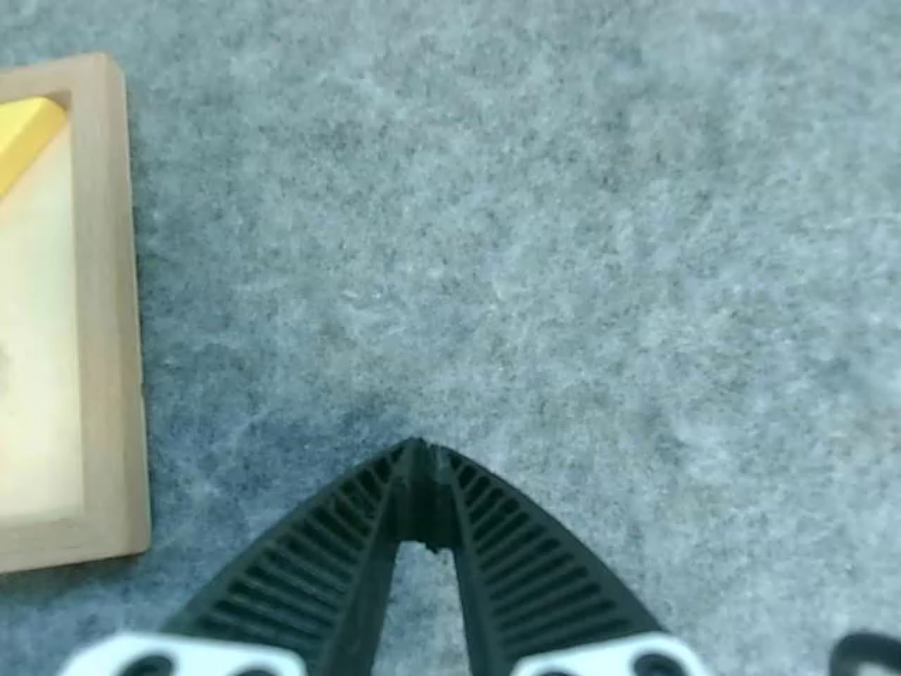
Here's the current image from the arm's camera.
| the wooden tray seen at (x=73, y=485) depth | 14.4 centimeters. |
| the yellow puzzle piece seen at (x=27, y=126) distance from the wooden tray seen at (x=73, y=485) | 8.7 centimeters. |
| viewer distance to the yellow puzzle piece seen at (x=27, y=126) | 15.4 centimeters. |
